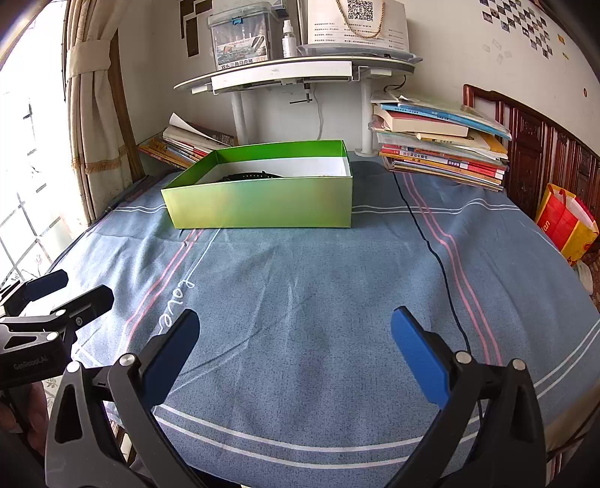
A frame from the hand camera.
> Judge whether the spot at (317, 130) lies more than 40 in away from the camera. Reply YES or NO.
NO
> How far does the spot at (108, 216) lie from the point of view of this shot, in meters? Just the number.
0.431
